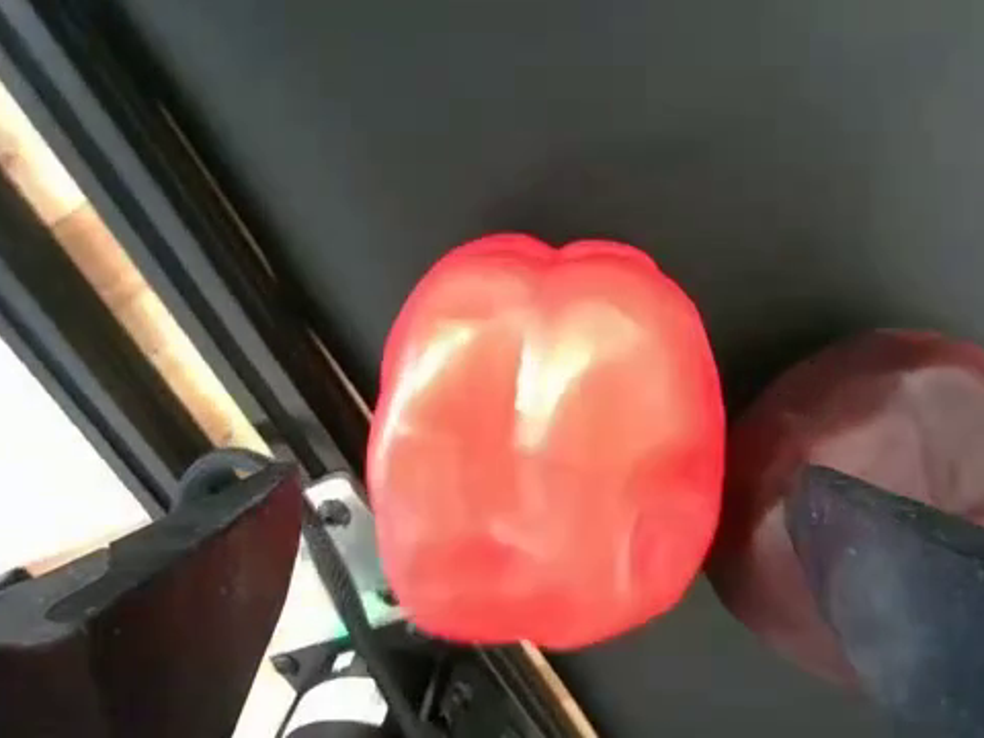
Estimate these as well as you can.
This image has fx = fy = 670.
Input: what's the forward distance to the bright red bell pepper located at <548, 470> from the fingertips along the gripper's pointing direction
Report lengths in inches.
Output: 0.3
